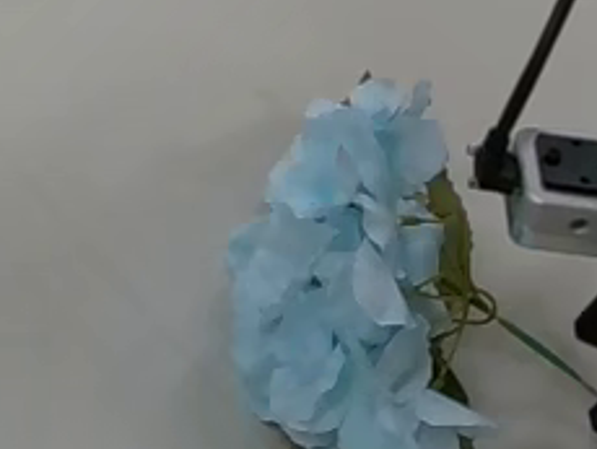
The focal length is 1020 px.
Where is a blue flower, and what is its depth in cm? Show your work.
Position in the image: (330, 317)
Edge pixels: (235, 309), (430, 282)
Apparent size = sqrt((430 - 235)**2 + (309 - 282)**2) = 197 px
Actual size ~ 7.5 cm
Distance = focal length * actual size / apparent size = 1020 * 7.5 / 197 = 38.8 cm
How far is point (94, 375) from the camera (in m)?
0.383
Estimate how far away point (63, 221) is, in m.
0.415
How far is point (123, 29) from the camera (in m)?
0.482
